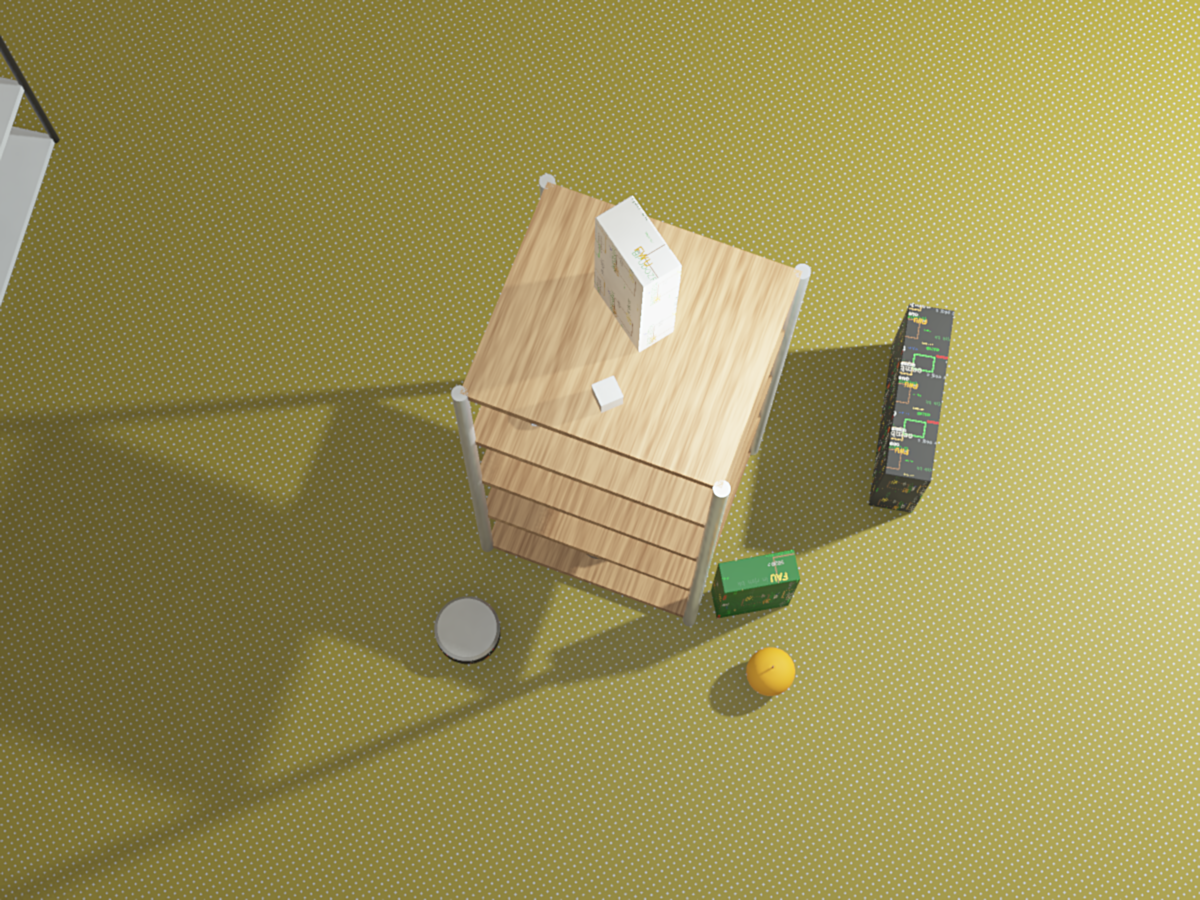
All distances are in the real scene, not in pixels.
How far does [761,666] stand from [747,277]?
683 mm

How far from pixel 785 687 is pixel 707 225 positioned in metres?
0.659

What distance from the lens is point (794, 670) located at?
2.704 meters

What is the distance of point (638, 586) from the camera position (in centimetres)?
275.5

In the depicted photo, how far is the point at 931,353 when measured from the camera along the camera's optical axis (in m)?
2.694

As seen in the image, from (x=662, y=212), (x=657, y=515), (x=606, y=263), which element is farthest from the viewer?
(x=662, y=212)

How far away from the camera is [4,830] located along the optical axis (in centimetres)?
267.5

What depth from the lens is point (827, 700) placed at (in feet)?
8.959

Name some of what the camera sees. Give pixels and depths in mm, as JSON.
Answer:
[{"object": "box", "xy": [635, 273], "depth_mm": 1979}, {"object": "cube", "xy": [607, 394], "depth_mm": 2118}]

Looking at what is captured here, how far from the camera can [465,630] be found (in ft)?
8.912

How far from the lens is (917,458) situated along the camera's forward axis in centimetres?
265.5

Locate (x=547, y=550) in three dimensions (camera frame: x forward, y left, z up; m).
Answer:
(2.767, 0.069, -0.132)

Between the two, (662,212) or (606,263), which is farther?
(662,212)

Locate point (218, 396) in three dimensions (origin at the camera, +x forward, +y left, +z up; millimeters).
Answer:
(2838, 515, 72)

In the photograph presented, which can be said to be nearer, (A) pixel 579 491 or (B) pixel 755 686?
(A) pixel 579 491

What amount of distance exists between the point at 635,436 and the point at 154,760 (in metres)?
0.931

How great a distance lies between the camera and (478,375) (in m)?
2.148

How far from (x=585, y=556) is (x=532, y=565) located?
7.2 centimetres
